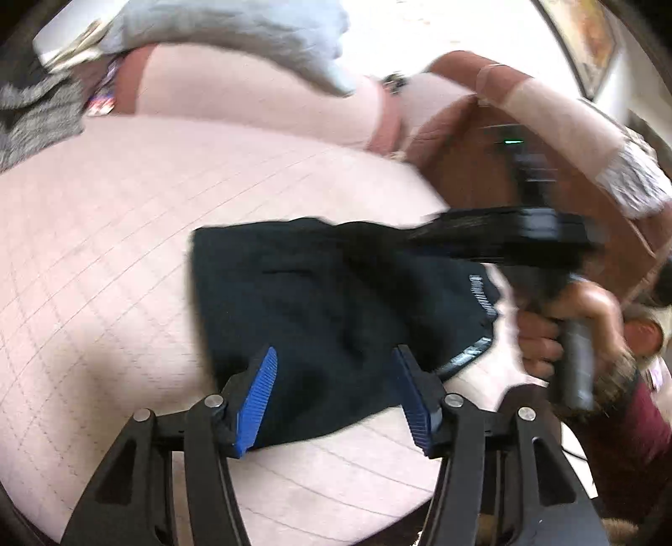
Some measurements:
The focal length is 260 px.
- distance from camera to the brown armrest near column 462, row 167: 26.5 inches
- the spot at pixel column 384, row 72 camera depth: 28.0 inches
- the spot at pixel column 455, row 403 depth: 2.7 inches
